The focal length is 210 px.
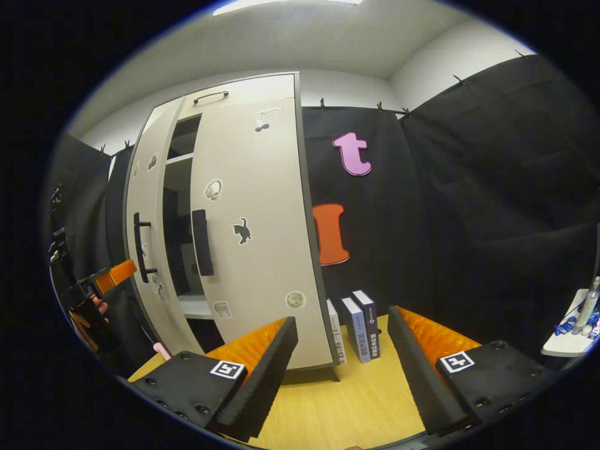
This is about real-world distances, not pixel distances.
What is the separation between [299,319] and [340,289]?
24.16 inches

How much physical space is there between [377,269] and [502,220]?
0.695m

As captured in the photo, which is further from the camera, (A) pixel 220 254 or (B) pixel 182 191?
(B) pixel 182 191

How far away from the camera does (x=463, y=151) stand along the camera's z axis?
65.5 cm

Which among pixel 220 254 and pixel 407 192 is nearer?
pixel 220 254

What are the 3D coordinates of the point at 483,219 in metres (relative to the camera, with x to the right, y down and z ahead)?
(0.815, -0.039, 0.616)

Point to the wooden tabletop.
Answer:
[346, 400]

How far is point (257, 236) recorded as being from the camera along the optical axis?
401 mm

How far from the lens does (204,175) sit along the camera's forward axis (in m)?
0.403

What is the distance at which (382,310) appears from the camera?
948 mm

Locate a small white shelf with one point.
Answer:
[565,340]

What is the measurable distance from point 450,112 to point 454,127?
11.1 centimetres

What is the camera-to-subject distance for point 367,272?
956mm

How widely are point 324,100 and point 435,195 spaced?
3.502ft

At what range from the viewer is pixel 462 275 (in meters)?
0.738

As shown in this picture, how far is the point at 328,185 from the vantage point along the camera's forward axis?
96.5cm

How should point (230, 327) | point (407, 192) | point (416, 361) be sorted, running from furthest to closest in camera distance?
point (407, 192)
point (230, 327)
point (416, 361)

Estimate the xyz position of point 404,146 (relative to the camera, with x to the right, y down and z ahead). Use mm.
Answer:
(593, -539, 979)

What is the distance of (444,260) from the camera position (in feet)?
2.815
